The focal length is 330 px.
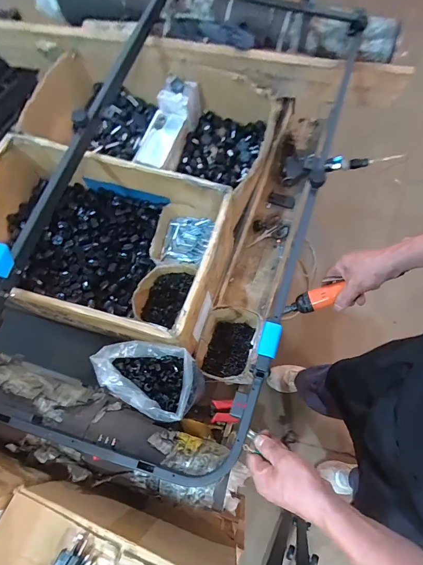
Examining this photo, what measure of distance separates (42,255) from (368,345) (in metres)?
1.288

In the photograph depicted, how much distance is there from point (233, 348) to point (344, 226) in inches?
41.80

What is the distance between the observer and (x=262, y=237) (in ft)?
2.982

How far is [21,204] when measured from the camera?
893mm

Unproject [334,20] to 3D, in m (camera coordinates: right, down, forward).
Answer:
(0.302, -0.603, 0.881)

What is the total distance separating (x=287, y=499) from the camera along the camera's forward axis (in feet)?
1.245

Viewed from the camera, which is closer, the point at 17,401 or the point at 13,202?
the point at 17,401

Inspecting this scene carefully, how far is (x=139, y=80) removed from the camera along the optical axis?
3.485 feet

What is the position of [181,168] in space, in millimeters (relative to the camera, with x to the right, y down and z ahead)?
(-73, -289, 974)

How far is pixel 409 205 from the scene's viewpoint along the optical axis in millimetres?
1567

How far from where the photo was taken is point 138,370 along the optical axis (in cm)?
62.3

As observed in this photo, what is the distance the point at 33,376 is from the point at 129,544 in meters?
0.328

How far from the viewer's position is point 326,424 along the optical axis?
126.6cm

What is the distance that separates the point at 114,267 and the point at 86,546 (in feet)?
1.869

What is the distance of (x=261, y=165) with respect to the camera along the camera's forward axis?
2.672ft

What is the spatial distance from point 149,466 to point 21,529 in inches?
7.29

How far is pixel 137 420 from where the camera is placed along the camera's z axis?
0.552 metres

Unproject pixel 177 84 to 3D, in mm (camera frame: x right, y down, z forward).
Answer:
(-79, -499, 985)

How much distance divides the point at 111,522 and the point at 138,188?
0.681m

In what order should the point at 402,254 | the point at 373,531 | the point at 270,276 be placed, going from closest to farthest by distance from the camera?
the point at 373,531
the point at 402,254
the point at 270,276

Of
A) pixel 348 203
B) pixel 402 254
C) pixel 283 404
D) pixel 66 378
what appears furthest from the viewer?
pixel 348 203

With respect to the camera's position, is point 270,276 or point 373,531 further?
point 270,276

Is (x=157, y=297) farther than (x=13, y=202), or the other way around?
(x=13, y=202)
